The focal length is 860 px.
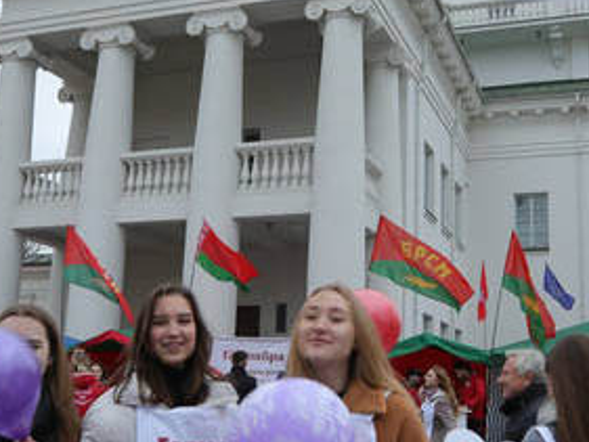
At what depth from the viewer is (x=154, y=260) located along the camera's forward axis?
23875 millimetres

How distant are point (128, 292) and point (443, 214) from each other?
29.8 ft

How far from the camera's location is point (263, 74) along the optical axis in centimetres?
2370

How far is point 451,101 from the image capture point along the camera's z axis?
26.8 metres

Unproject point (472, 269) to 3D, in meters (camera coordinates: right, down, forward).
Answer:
(5.89, 1.56, 28.12)

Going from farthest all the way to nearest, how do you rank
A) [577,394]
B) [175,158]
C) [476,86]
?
1. [476,86]
2. [175,158]
3. [577,394]

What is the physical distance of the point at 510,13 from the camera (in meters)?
31.8

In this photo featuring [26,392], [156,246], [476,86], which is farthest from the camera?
[476,86]

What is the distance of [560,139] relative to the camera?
1110 inches

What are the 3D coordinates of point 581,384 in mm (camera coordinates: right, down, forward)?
(1008, 569, 2988)

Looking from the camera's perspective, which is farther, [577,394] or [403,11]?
[403,11]

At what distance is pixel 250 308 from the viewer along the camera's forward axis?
23026 mm

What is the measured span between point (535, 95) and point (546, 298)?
6.97 m

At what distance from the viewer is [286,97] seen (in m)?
23.4

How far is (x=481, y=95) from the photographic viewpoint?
2845 centimetres

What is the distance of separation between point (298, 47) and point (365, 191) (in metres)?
6.38

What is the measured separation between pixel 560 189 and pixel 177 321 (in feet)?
86.9

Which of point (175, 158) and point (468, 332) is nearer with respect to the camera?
point (175, 158)

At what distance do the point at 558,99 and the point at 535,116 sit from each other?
963mm

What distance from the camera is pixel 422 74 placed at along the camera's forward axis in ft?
74.6

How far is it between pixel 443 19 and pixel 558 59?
34.4 feet

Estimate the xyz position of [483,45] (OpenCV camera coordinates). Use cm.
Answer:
(722, -672, 3207)

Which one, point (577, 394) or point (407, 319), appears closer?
point (577, 394)
